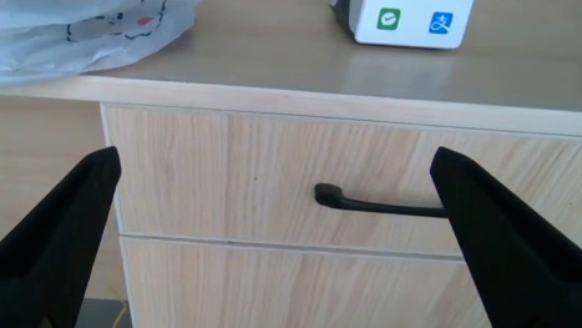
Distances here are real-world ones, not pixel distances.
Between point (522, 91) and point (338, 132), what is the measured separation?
14.6cm

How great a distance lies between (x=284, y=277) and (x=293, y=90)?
7.41 inches

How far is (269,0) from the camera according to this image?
0.44 meters

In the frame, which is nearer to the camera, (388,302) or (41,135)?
(388,302)

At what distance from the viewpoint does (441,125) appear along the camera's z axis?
29.0 cm

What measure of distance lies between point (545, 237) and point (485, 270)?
0.02 meters

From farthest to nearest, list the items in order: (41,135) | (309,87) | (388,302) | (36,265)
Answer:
(41,135)
(388,302)
(309,87)
(36,265)

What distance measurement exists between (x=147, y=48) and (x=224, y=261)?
0.644 ft

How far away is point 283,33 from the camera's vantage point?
356 mm

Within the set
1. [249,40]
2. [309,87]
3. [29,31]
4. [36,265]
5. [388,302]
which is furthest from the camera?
[388,302]

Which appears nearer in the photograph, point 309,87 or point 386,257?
point 309,87

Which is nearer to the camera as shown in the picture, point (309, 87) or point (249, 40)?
point (309, 87)

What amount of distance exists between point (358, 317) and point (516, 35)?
333 millimetres

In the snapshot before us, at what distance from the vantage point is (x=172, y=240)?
0.34 m

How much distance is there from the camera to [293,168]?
0.31 metres

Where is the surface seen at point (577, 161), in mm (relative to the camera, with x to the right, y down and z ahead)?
(214, -1, 323)

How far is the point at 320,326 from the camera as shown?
0.42 m

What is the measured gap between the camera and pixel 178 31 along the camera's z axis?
28.8 cm

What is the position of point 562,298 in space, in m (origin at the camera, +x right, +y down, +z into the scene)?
(0.051, 0.025, 0.080)

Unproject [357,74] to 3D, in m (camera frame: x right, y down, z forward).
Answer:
(0.048, -0.065, 0.303)

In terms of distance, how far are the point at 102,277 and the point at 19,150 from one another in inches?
15.42

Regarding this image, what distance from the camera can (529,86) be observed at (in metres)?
0.33

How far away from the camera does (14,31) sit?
202 mm
